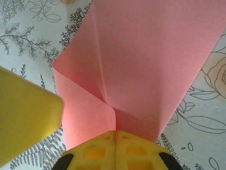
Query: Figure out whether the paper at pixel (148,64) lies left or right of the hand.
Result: right
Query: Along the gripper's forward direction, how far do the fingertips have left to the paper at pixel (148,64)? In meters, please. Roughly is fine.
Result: about 0.02 m
